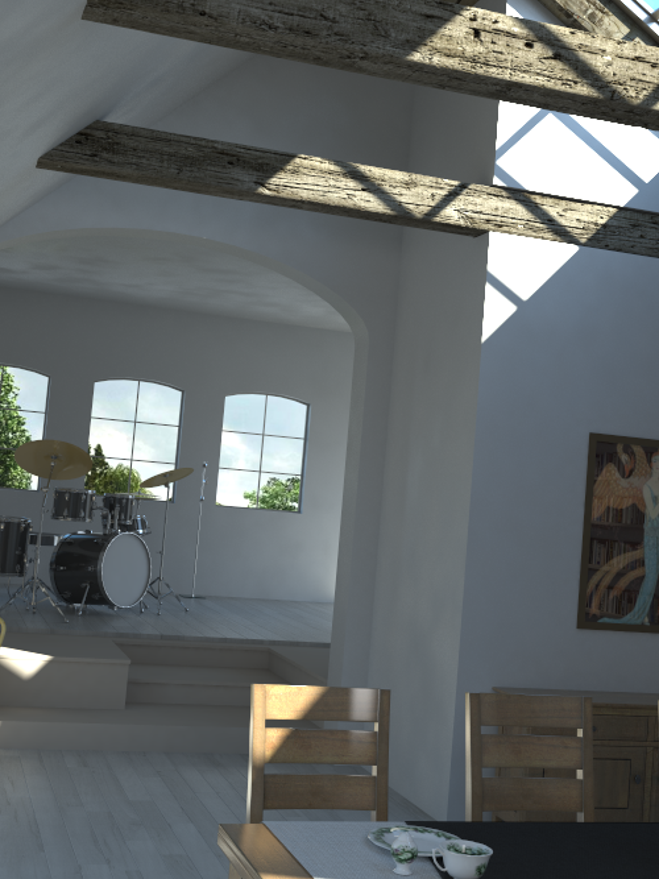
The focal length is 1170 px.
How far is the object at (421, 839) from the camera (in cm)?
298.1
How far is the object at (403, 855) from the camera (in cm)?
276.5
